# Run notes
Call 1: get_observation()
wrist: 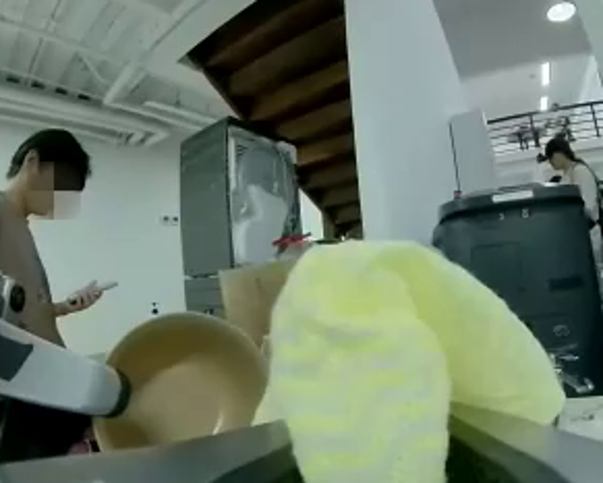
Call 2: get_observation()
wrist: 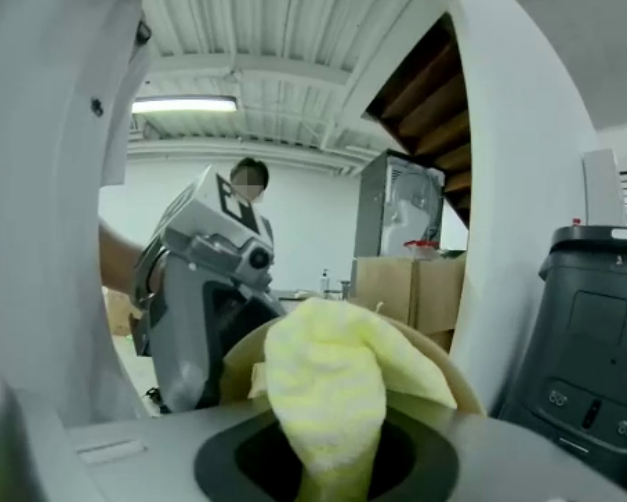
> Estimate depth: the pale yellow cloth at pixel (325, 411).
The camera is 0.06 metres from the pale yellow cloth at pixel (325, 411).
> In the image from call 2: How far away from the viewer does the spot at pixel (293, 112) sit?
I'd estimate 2.40 metres.
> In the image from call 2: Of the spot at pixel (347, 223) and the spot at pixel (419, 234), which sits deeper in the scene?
The spot at pixel (347, 223) is more distant.
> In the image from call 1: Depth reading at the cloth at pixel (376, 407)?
I'd say 0.07 metres.
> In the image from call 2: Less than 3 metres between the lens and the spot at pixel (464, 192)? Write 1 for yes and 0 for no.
1
